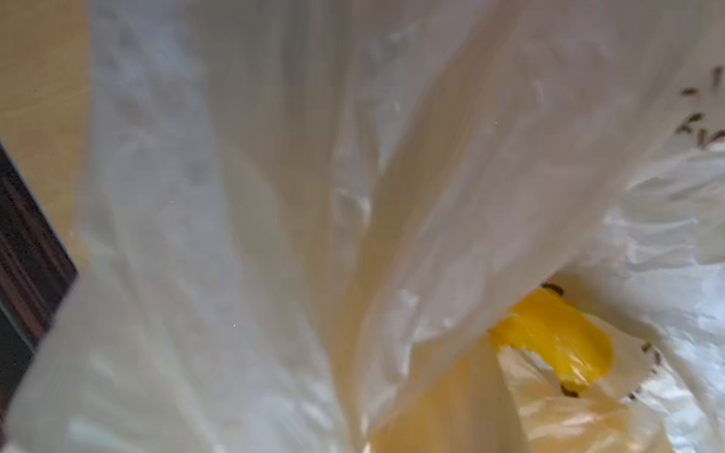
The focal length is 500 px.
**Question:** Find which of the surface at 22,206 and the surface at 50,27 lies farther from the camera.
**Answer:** the surface at 22,206

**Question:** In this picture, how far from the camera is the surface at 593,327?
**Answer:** 14.3cm

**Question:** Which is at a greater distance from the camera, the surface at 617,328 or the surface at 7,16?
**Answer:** the surface at 7,16

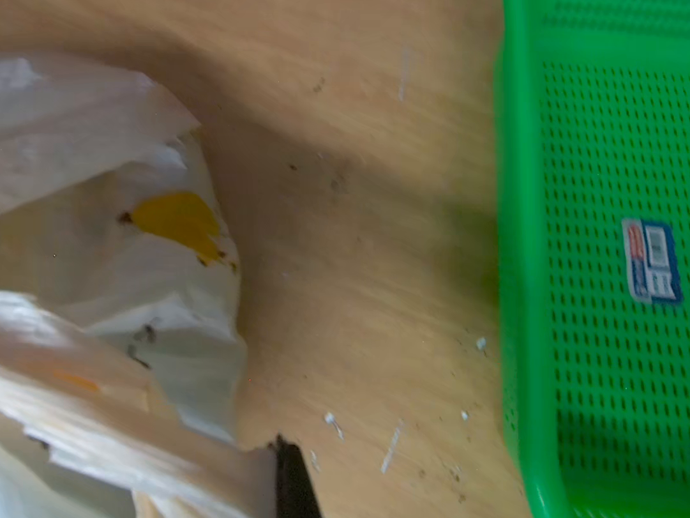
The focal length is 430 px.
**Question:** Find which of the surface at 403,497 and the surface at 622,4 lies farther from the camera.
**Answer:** the surface at 622,4

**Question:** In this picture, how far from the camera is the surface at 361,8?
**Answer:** 36.3cm

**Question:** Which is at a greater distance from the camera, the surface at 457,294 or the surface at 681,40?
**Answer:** the surface at 681,40

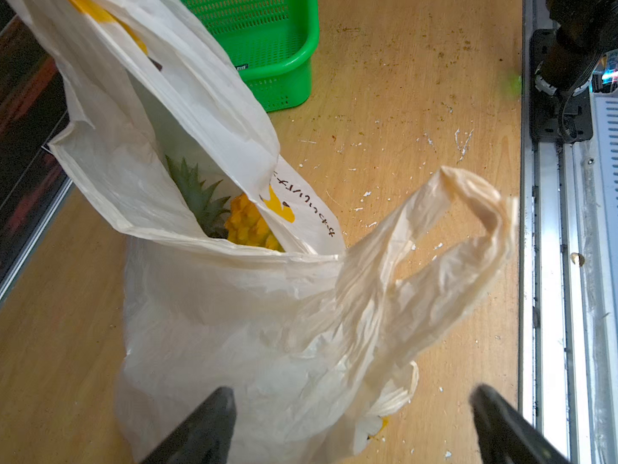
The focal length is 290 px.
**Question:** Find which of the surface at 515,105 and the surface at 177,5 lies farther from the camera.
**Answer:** the surface at 515,105

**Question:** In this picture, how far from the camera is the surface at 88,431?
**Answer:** 37.2cm

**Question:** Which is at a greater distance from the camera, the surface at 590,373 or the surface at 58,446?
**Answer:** the surface at 58,446

